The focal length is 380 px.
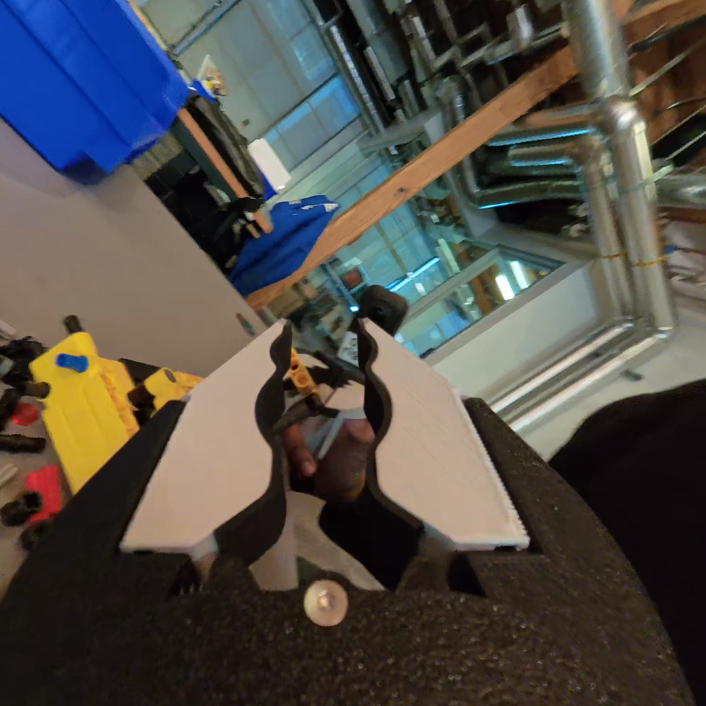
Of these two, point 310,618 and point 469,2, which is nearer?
point 310,618

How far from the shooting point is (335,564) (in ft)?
0.888

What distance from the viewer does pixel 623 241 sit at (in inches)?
105.05

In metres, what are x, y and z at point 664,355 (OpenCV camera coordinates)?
(2.136, 0.026, 2.785)

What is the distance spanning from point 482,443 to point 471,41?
450.0 cm

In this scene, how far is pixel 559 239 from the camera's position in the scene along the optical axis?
3454 millimetres

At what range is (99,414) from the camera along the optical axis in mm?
115

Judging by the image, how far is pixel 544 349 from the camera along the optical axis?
322.5 centimetres

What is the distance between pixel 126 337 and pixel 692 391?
1.427ft

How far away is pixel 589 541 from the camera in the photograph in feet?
0.216

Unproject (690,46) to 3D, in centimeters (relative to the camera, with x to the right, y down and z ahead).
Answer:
(198.9, -181.6, 245.4)

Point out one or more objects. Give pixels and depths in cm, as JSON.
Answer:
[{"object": "blue bin", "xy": [24, 32], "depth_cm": 20.9}, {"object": "small yellow beam", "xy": [301, 374], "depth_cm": 18.0}, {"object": "yellow block", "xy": [87, 403], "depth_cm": 11.6}]

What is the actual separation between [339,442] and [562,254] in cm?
352.6

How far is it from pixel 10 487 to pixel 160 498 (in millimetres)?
78

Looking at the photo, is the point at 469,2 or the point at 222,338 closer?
the point at 222,338

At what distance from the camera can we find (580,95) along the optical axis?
283.5 cm

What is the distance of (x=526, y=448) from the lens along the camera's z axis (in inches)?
3.28

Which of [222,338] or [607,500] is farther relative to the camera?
[222,338]
